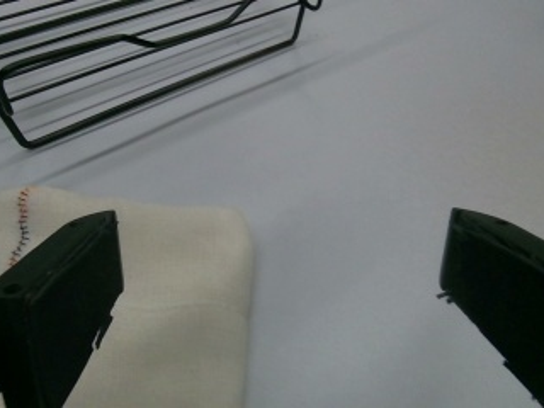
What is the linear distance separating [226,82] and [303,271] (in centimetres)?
14.0

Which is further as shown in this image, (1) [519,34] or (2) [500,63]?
(1) [519,34]

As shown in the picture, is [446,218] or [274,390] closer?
[274,390]

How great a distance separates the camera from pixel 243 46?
0.270 meters

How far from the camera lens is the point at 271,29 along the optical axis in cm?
28.7

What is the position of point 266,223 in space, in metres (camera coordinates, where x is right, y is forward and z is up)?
(-0.003, 0.188, -0.010)

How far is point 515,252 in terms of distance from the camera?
0.076 m

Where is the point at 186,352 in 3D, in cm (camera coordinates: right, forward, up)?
(-3.1, 13.2, -5.4)

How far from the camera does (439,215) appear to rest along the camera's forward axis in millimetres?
206

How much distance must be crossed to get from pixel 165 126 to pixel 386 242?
5.51 inches

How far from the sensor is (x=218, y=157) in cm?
20.8

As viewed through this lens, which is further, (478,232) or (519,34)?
(519,34)

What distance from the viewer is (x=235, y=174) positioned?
203mm

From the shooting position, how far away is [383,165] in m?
0.221

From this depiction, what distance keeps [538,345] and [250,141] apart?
17.0cm

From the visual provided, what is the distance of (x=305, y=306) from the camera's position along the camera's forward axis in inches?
6.54

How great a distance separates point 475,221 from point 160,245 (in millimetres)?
116

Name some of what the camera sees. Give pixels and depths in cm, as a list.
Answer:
- folded white cloth (164, 281): 14.6 cm
